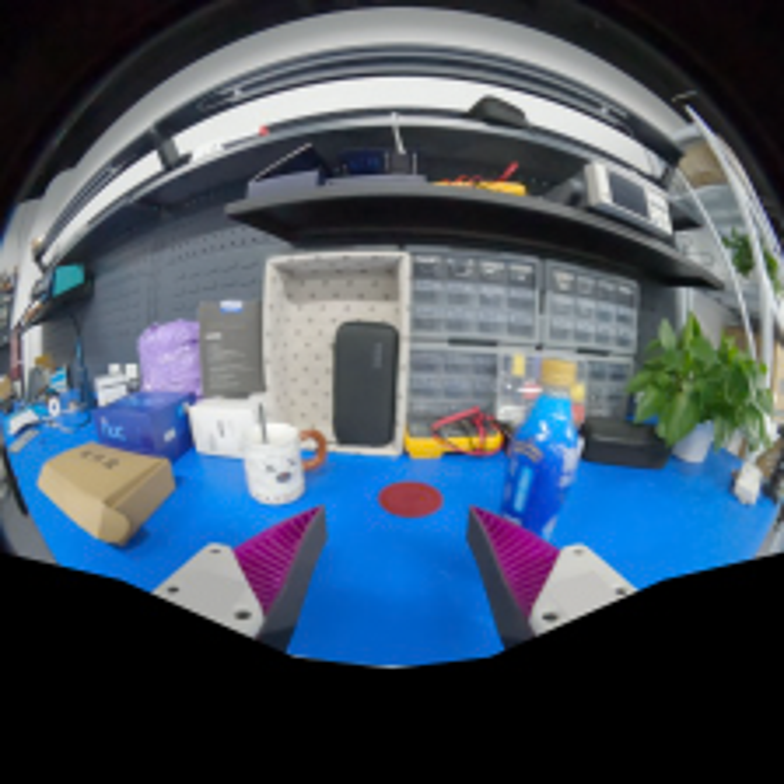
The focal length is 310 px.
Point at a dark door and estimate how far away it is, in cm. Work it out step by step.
Pixel: (344, 351)
Opposite edges: (365, 323), (365, 442)
Span in the image = 442 - 323 = 119 px
Real span ≈ 20.8 cm
Distance = focal length * real span / span in the image = 310 * 20.8 / 119 = 54.2 cm
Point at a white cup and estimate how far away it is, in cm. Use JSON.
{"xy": [274, 467], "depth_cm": 35.5}
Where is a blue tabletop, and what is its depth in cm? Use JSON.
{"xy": [393, 596], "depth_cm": 23.9}
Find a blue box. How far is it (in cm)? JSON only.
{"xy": [145, 425], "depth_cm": 38.0}
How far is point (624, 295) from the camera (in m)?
0.51
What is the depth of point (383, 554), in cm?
29.9
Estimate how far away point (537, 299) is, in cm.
53.5
